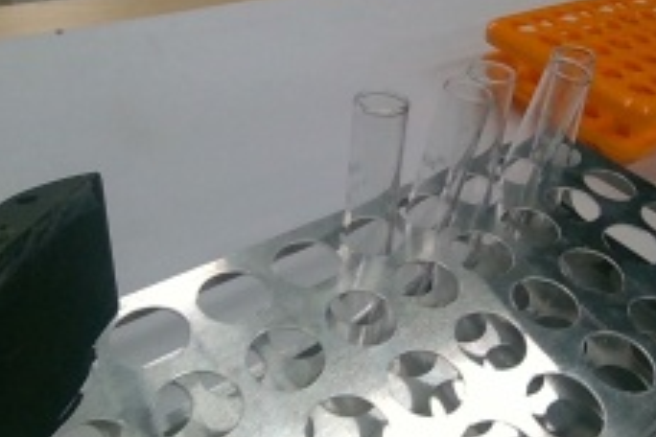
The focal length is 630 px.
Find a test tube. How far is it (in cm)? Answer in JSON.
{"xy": [381, 107], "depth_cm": 16.7}
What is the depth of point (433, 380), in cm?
14.6
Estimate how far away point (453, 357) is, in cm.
15.2
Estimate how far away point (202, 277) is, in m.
0.163
